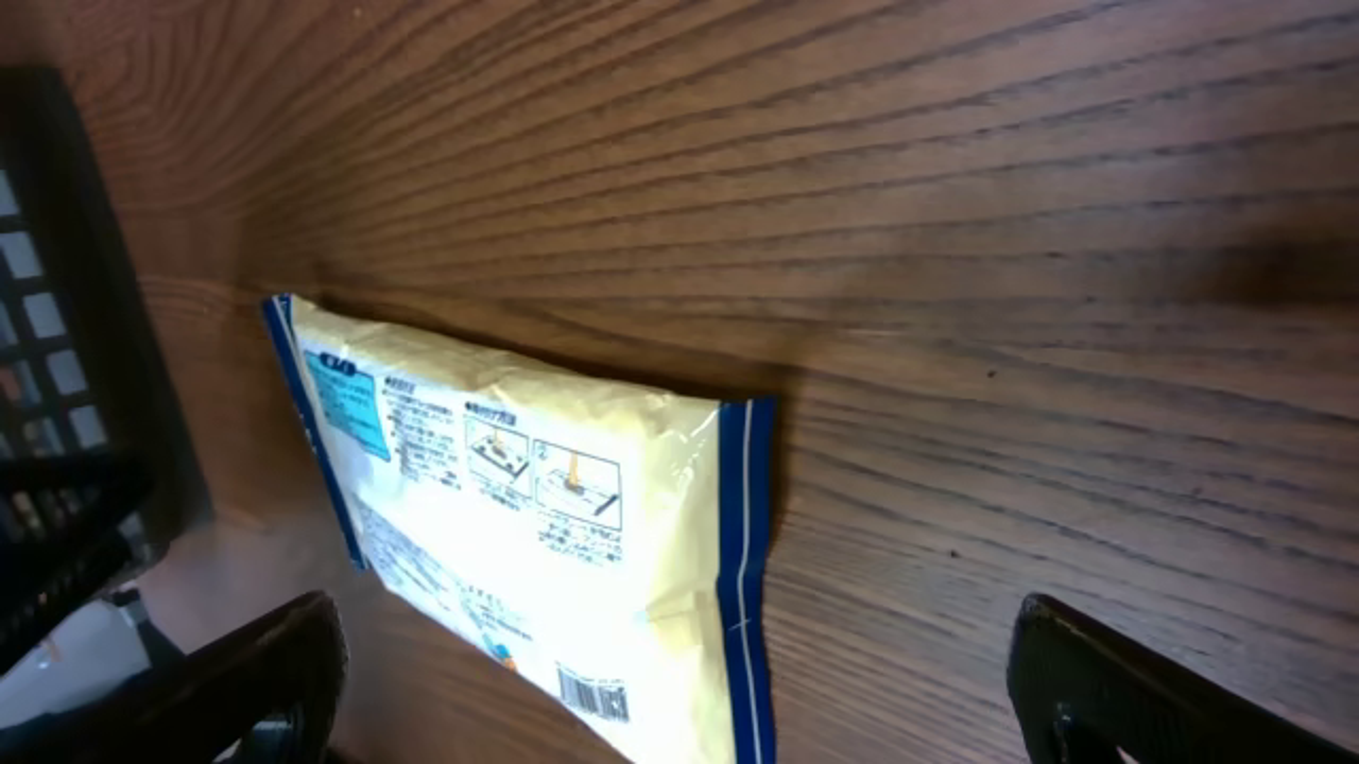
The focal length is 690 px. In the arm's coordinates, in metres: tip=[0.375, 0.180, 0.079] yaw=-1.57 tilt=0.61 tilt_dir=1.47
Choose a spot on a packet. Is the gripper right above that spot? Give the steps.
Packet: pixel (548, 495)
Spot straight below the gripper: (888, 417)
Error right in the image ~ -0.085 m
Error up in the image ~ -0.036 m
Image right, in the arm's axes = (cos(yaw), sin(yaw)) = (cos(-1.57), sin(-1.57)) = (0.001, -1.000)
Image up, in the arm's axes = (-sin(yaw), cos(yaw)) = (1.000, 0.001)
Move = error right * image right + error up * image up = -0.085 * (0.001, -1.000) + (-0.036) * (1.000, 0.001) = (-0.036, 0.085) m
Goal = tip + move = (0.375, 0.180) + (-0.036, 0.085) = (0.339, 0.265) m
Distance to move = sqrt((-0.036)**2 + 0.085**2) = 0.092 m
Lined up (within 0.02 m)? 0.092 >= 0.02, so no
